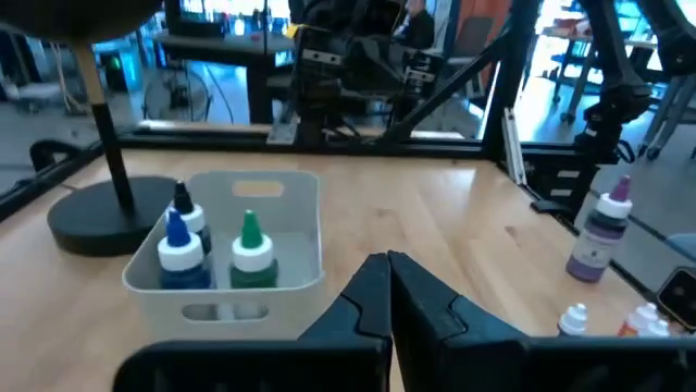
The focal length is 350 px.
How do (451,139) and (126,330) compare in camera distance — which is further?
(451,139)

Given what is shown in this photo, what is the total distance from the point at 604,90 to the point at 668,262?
69.81 inches

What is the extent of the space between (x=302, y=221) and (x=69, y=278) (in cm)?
23.6

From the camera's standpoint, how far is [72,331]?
0.287 meters

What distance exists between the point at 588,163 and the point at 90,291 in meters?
0.846

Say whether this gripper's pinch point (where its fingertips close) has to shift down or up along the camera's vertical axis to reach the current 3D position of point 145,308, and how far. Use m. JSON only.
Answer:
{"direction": "down", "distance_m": 0.049}

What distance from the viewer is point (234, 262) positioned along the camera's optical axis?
0.242 meters

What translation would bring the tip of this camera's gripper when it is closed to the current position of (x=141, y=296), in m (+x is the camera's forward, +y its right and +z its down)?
(0.104, -0.137, 0.040)

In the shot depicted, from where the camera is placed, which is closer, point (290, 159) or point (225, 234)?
point (225, 234)

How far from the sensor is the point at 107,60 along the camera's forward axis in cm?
370.8

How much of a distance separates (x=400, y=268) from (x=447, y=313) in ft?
0.084

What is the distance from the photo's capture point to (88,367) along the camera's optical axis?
0.260 m

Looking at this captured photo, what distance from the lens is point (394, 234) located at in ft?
1.461

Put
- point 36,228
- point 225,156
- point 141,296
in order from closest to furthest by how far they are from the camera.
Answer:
point 141,296 → point 36,228 → point 225,156

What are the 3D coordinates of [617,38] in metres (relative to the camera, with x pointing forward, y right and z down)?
(0.649, 0.496, -0.301)

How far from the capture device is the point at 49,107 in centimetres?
332.3

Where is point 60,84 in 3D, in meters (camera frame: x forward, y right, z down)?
(3.291, -2.737, -1.093)

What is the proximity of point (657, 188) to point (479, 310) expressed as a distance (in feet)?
11.625

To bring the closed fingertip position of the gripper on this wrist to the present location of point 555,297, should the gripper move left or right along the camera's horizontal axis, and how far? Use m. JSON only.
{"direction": "right", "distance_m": 0.202}

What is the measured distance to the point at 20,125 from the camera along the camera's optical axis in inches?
113.04

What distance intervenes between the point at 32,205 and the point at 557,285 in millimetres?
644

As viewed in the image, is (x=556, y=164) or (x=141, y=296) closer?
(x=141, y=296)

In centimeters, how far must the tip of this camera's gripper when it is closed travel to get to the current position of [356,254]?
29.9

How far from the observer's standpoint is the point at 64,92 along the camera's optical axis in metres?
3.256

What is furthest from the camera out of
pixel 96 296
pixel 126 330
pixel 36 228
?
pixel 36 228

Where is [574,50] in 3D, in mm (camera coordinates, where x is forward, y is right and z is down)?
(3696, 2373, -1583)

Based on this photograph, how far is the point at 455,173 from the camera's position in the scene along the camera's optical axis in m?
0.638
